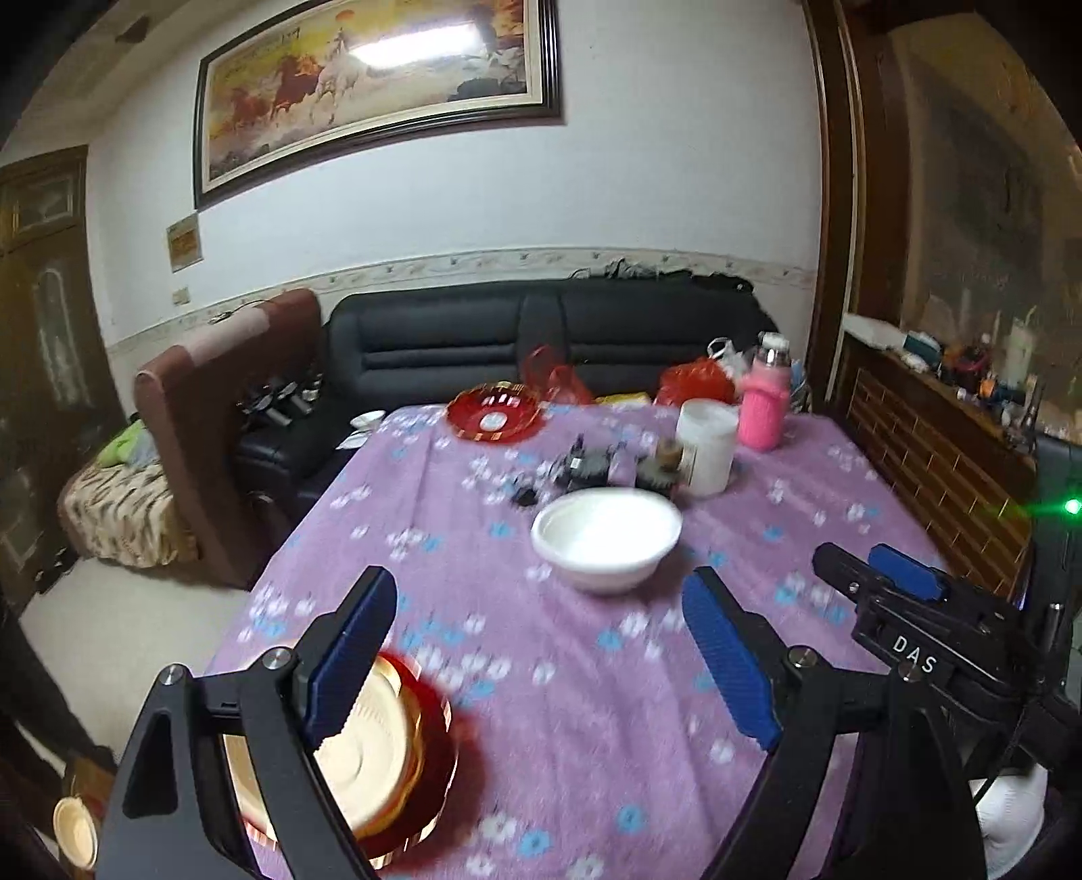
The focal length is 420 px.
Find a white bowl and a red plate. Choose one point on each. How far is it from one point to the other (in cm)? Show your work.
White bowl: pixel (606, 539), depth ≈ 46.2 cm
Red plate: pixel (501, 411), depth ≈ 74.6 cm
Difference across the image ≈ 22.8 cm
Depth difference = 74.6 - 46.2 = 28.4 cm
Total distance = √(difference across the image² + depth difference²) = √(22.8² + 28.4²) = 36.4 cm
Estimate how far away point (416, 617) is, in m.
0.384
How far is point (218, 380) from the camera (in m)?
1.047
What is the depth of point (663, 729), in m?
0.275
